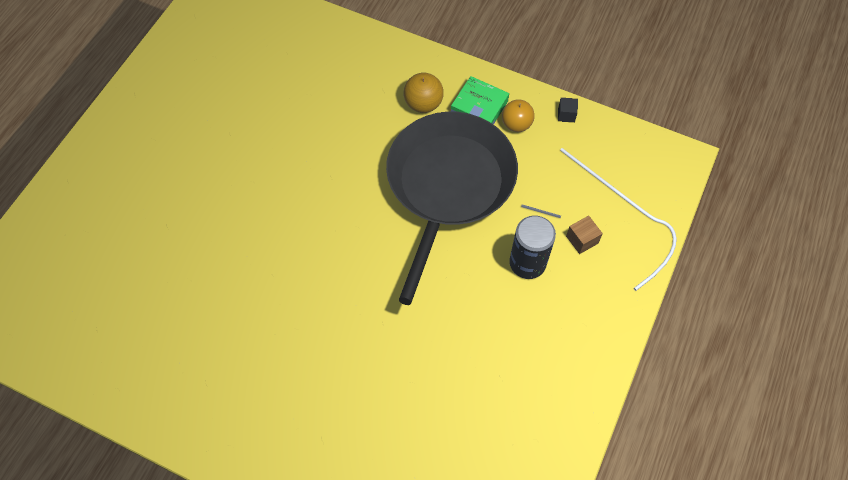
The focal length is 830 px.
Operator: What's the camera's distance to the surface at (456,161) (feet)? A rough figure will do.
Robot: 5 ft.
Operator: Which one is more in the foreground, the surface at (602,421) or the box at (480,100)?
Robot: The surface at (602,421).
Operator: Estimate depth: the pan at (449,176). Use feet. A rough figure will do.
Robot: 5 ft.
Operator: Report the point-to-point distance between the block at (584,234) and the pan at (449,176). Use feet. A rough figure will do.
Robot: 1 ft.
